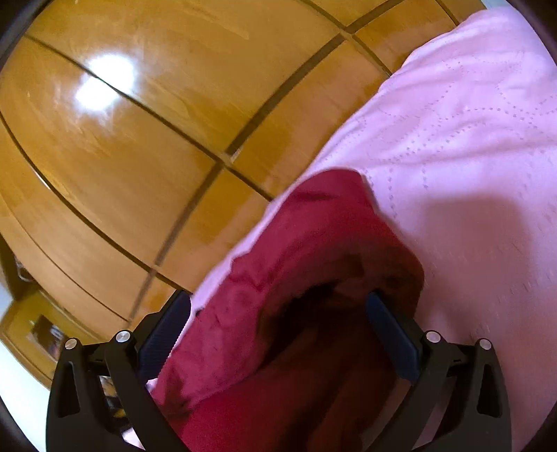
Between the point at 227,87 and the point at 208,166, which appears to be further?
the point at 208,166

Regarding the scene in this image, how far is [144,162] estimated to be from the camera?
401 millimetres

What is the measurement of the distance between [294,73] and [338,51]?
0.357ft

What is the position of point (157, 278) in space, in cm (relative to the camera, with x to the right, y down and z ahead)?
(-36.3, 15.4, 56.0)

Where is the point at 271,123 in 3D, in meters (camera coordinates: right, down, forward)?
(-0.014, -0.202, 0.391)

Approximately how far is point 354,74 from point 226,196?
0.38m

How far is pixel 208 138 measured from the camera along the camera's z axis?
39.5 centimetres

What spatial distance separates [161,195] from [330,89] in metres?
0.43

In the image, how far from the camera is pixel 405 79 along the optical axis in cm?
25.2

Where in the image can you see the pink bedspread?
[471, 138]

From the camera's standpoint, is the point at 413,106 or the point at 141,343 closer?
the point at 141,343

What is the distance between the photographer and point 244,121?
1.261ft

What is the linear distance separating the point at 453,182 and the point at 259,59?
391 mm

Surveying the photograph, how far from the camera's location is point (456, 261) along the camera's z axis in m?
0.09

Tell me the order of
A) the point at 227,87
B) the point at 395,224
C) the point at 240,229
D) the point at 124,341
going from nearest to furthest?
1. the point at 124,341
2. the point at 395,224
3. the point at 227,87
4. the point at 240,229

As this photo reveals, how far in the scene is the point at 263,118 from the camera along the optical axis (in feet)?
1.26

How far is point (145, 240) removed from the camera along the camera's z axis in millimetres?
498

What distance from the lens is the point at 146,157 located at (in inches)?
15.63
